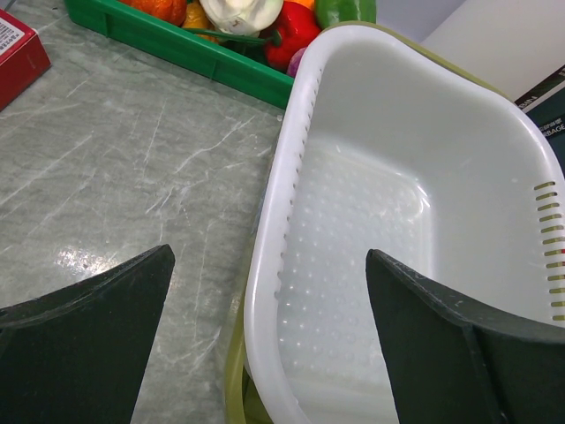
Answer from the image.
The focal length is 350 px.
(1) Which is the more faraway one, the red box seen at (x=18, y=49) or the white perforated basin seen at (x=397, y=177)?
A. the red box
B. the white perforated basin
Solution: B
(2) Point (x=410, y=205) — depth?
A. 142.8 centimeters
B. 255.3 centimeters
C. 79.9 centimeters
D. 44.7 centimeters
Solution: D
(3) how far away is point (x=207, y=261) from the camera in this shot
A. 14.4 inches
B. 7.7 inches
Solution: A
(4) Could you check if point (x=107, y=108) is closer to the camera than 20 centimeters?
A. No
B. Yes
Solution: A
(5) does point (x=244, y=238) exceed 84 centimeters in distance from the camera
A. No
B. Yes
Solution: A
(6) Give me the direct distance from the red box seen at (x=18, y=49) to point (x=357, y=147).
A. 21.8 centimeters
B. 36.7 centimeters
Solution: B
